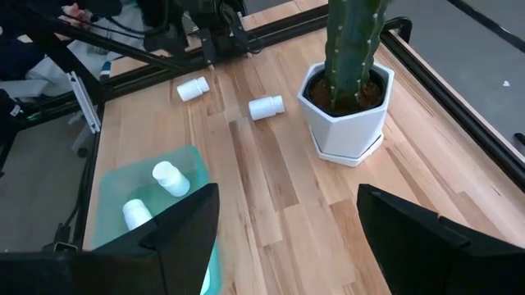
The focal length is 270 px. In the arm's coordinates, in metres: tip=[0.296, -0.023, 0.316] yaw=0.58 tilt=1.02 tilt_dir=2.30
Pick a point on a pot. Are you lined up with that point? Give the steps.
Pot: at (347, 135)
Going straight down, the gripper lands: below the image
Offset right in the image ≈ 0.056 m
Offset up in the image ≈ 0.201 m
Image right, in the arm's axes = (cos(yaw), sin(yaw)) = (cos(0.58), sin(0.58)) = (0.836, 0.548)
Image up, in the arm's axes = (-sin(yaw), cos(yaw)) = (-0.548, 0.836)
Move = offset right · image right + offset up · image up = 0.056 · (0.836, 0.548) + 0.201 · (-0.548, 0.836) = (-0.063, 0.199) m
Goal = tip + move = (0.296, -0.023) + (-0.063, 0.199) = (0.233, 0.176) m
Length of the move = √((-0.063)² + 0.199²) = 0.209 m
Lined up (within 0.02 m)? 0.209 ≥ 0.02, so no
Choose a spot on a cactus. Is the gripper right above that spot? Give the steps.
Cactus: at (356, 17)
Going straight down, the gripper lands: below the image
Offset right in the image ≈ 0.073 m
Offset up in the image ≈ 0.233 m
Image right, in the arm's axes = (cos(yaw), sin(yaw)) = (cos(0.58), sin(0.58)) = (0.836, 0.548)
Image up, in the arm's axes = (-sin(yaw), cos(yaw)) = (-0.548, 0.836)
Move = offset right · image right + offset up · image up = 0.073 · (0.836, 0.548) + 0.233 · (-0.548, 0.836) = (-0.067, 0.235) m
Goal = tip + move = (0.296, -0.023) + (-0.067, 0.235) = (0.229, 0.212) m
Length of the move = √((-0.067)² + 0.235²) = 0.244 m
Lined up (within 0.02 m)? 0.244 ≥ 0.02, so no
